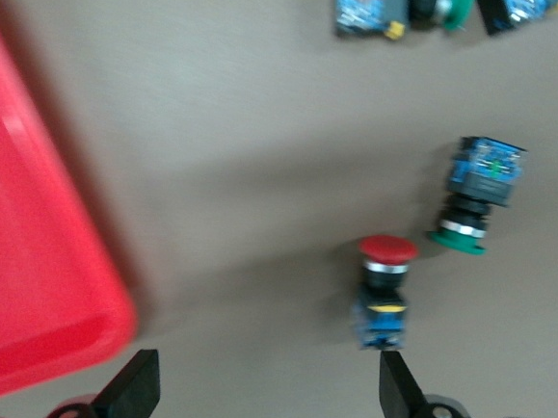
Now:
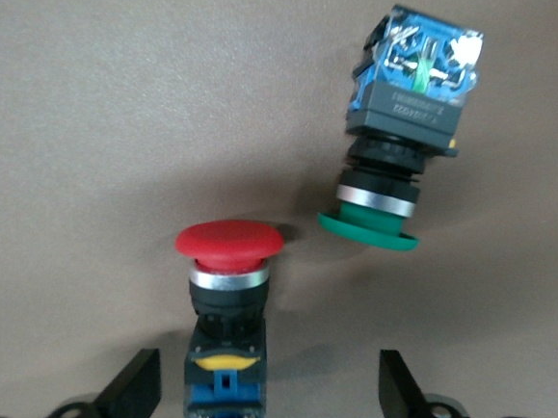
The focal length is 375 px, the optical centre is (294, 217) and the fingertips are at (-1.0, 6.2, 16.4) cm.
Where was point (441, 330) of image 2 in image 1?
[490, 297]
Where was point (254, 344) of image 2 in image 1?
[402, 300]
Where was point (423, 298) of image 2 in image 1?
[480, 278]
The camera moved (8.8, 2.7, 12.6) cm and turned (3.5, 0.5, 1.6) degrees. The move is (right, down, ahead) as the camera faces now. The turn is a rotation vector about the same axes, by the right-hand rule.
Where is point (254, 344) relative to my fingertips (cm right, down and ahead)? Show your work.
Match in image 1: (402, 300)
Lens distortion: small
Without the rotation = (402, 300) rotated by (-3.5, -0.5, -1.6) degrees = (403, 321)
Shift in x = 403 − 254 = 149 px
Pixels from centre = 403 − 294 = 109 px
Depth = (focal length × move right − pixels from centre × move ahead) ÷ shift = (375 × 8.8 − 109 × 12.6) ÷ 149 = (3300 − 1373.4) ÷ 149 = 1926.6 ÷ 149 = 12.9 cm
Right of the camera = (x − centre x) × depth ÷ focal length = (254 − 294) × 12.9 ÷ 375 = -1.4 cm
Down from the camera = (y − centre y) × depth ÷ focal length = (344 − 217) × 12.9 ÷ 375 = 4.4 cm
Offset = (right, down, depth) − fingertips = (-1.4, 4.4, 12.9) − (-1.0, 6.2, 16.4) = (-0.4, -1.8, -3.5) cm
Would the fingertips close on that exact spot? no
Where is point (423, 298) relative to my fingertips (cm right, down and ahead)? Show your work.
Match in image 1: (480, 278)
Lens distortion: small
Without the rotation = (480, 278) rotated by (-3.5, -0.5, -1.6) degrees = (480, 296)
Shift in x = 480 − 423 = 57 px
Pixels from centre = 480 − 294 = 186 px
Depth = (focal length × move right − pixels from centre × move ahead) ÷ shift = (375 × 8.8 − 186 × 12.6) ÷ 57 = (3300 − 2343.6) ÷ 57 = 956.4 ÷ 57 = 16.8 cm
Right of the camera = (x − centre x) × depth ÷ focal length = (423 − 294) × 16.8 ÷ 375 = 5.8 cm
Down from the camera = (y − centre y) × depth ÷ focal length = (298 − 217) × 16.8 ÷ 375 = 3.6 cm
Offset = (right, down, depth) − fingertips = (5.8, 3.6, 16.8) − (-1.0, 6.2, 16.4) = (6.8, -2.6, 0.4) cm
Would the fingertips close on that exact spot? no
